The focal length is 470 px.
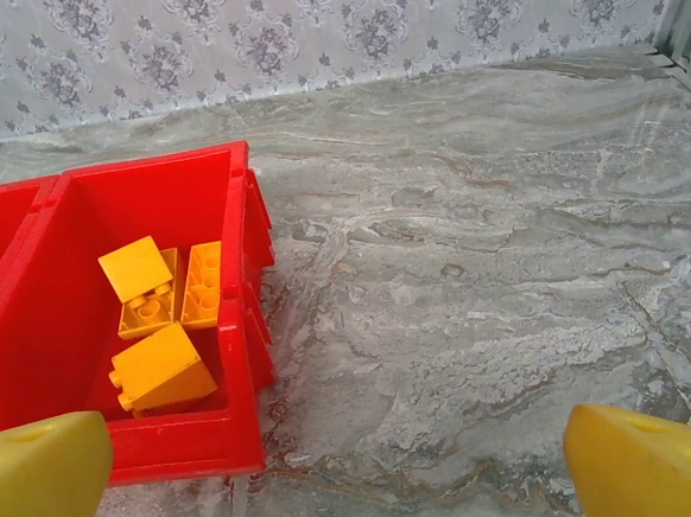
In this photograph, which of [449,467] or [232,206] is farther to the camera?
[232,206]

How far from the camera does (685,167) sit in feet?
1.098

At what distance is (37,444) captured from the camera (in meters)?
0.074

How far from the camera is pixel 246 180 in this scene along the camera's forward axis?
0.261 meters

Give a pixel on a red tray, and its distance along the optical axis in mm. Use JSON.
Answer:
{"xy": [247, 327], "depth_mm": 204}

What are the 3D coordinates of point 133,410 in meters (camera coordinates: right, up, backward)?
(-0.106, -0.077, -0.229)

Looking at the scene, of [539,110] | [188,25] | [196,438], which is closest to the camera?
[196,438]

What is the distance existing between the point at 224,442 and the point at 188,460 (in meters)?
0.019

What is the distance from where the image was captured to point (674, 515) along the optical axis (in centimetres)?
6.7

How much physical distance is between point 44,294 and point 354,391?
6.66 inches

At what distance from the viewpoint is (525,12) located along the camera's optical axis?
474 millimetres

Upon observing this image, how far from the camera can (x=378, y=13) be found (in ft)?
1.526

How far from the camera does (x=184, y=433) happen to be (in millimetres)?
197

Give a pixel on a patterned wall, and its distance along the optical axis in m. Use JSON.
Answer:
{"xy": [306, 18], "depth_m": 0.464}

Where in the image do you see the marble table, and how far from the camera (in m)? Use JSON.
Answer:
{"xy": [486, 268], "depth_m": 0.294}

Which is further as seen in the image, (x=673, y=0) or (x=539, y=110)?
(x=673, y=0)

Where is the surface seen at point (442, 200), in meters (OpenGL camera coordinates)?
(0.071, 0.042, -0.341)

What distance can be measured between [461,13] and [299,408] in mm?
424

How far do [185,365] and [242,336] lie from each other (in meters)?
0.058

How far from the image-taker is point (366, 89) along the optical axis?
1.535 feet
